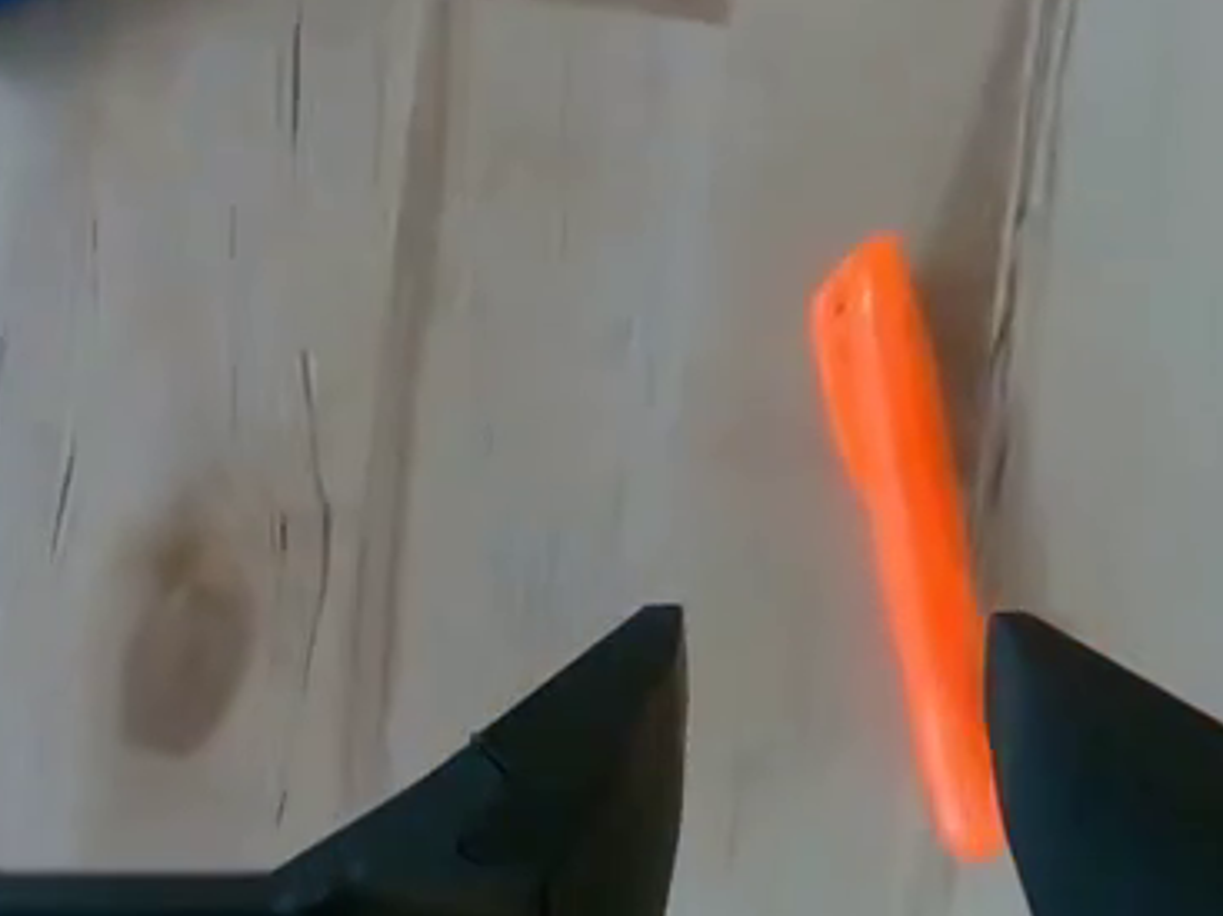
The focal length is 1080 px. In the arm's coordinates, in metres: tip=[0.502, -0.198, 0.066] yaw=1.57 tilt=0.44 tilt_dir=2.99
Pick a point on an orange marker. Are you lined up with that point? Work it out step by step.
Orange marker: pixel (901, 524)
Where the gripper would land: (812, 644)
Gap right in the picture ≈ 0.010 m
Gap up in the picture ≈ 0.016 m
Picture right, in the arm's axes = (cos(yaw), sin(yaw)) = (cos(1.57), sin(1.57)) = (0.001, 1.000)
Picture up, in the arm's axes = (-sin(yaw), cos(yaw)) = (-1.000, 0.001)
Move = gap right · picture right + gap up · picture up = 0.010 · (0.001, 1.000) + 0.016 · (-1.000, 0.001) = (-0.016, 0.010) m
New position = tip + move = (0.502, -0.198) + (-0.016, 0.010) = (0.486, -0.188) m
Distance to move = √((-0.016)² + 0.010²) = 0.019 m
Lined up (within 0.02 m)? 0.019 < 0.02, so yes
